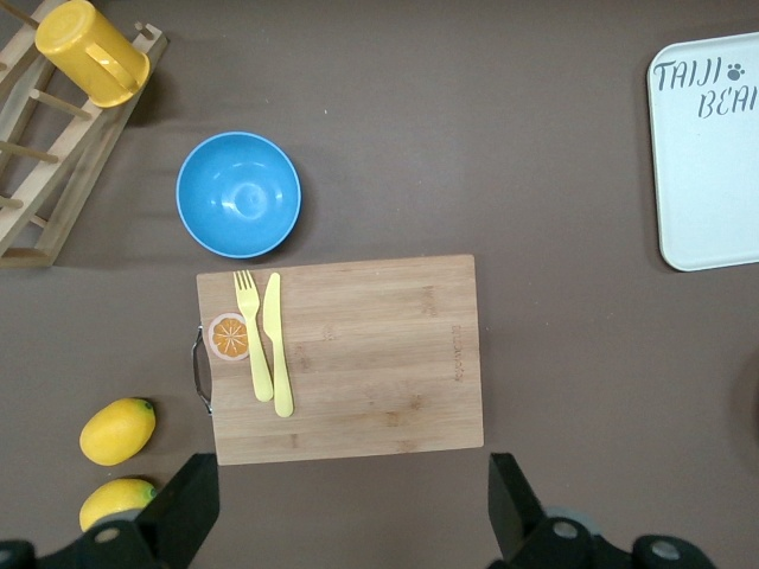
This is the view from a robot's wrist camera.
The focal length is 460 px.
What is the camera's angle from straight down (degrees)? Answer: 4 degrees.
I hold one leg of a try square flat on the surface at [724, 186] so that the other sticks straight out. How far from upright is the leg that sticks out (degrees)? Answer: 1 degree.
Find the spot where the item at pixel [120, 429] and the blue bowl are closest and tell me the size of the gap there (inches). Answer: 7.9 inches.
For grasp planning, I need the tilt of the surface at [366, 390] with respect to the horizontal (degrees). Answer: 1 degree.
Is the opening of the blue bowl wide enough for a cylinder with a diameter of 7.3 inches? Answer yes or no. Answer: No.
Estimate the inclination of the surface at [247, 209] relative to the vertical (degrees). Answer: 88 degrees.
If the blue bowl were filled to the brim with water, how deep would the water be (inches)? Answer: 1.5 inches.
